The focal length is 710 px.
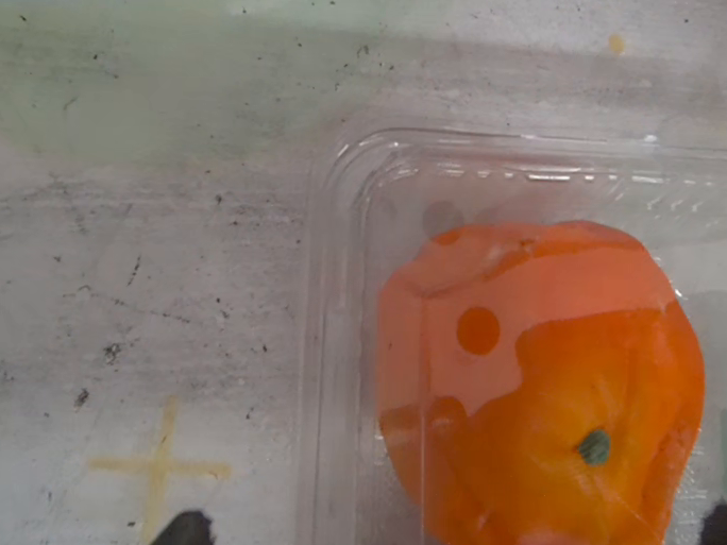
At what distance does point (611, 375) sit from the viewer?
14.7 cm

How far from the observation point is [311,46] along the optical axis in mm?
211

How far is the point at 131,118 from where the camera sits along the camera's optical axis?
20.4 cm

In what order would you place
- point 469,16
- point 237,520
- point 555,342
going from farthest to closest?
point 469,16 > point 237,520 > point 555,342

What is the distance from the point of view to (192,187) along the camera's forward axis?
0.667ft

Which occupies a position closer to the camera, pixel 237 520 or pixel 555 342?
pixel 555 342

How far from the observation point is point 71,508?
0.192m

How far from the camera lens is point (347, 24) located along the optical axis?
21.2 cm

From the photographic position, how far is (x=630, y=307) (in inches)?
5.95

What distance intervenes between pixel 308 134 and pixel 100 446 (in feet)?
0.296

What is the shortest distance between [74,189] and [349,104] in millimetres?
76

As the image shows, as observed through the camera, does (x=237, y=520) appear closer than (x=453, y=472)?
No

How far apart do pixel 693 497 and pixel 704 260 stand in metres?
0.064

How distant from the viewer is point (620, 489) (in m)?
0.149

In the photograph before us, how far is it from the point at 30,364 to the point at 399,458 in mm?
95

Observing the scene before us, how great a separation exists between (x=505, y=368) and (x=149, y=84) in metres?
0.126

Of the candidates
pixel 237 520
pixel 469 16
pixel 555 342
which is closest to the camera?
pixel 555 342

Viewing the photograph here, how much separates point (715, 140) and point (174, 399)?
0.577 feet

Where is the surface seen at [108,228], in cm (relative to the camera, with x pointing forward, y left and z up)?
(20.0, 6.5, 1.3)

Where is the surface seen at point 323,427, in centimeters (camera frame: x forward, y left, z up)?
(19.8, 0.9, -3.6)

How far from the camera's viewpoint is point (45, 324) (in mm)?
197

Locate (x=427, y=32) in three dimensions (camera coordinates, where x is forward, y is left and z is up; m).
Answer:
(0.214, -0.020, 0.070)

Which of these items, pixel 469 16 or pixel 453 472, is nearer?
pixel 453 472
